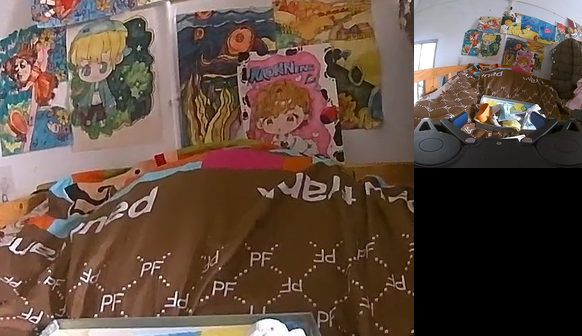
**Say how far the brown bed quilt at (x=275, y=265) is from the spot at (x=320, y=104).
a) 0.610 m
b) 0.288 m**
a

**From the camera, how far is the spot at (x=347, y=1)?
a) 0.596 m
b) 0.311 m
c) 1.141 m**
c

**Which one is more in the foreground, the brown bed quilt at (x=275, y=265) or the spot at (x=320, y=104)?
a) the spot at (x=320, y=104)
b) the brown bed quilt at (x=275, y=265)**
b

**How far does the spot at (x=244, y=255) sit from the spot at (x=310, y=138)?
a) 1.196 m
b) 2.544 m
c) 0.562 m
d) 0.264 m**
c

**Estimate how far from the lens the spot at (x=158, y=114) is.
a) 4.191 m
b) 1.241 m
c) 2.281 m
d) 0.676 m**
b

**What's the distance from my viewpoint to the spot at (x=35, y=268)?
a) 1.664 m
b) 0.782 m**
b

